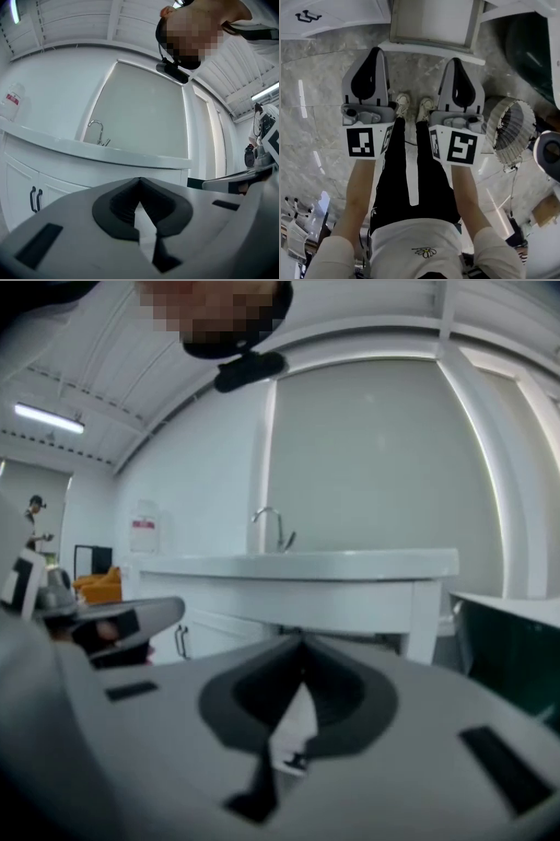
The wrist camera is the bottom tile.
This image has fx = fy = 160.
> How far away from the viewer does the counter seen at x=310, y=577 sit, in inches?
11.2 in
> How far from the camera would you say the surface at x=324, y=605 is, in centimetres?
28.4 cm
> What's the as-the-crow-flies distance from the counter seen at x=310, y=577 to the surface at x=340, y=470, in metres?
0.883 m
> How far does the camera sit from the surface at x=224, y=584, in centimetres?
38.7 cm
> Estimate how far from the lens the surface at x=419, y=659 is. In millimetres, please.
205 mm
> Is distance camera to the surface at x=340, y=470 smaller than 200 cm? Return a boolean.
True
